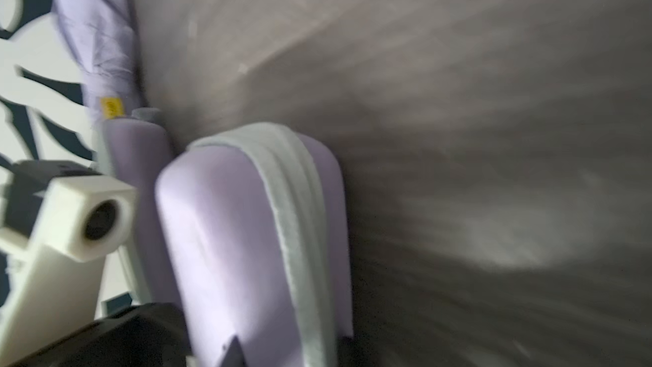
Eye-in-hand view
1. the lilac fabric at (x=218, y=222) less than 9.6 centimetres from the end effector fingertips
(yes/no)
Yes.
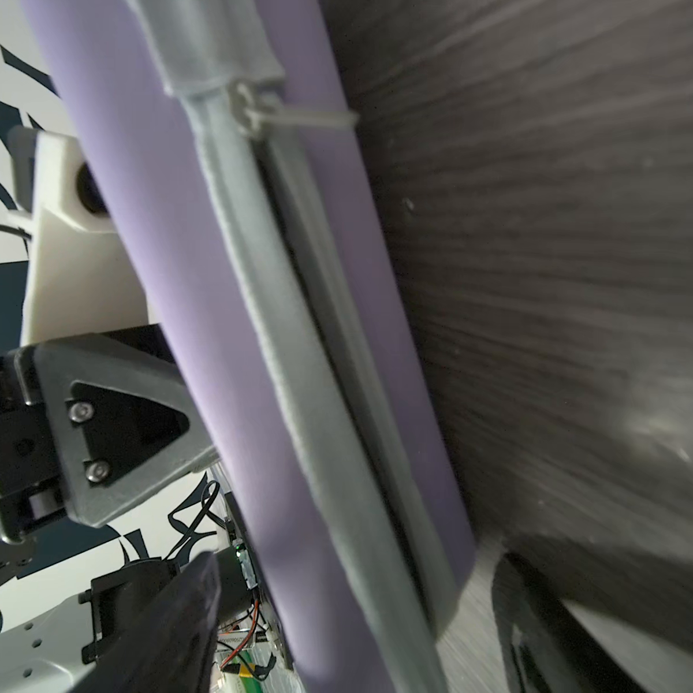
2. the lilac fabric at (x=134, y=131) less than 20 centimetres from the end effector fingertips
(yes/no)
Yes.
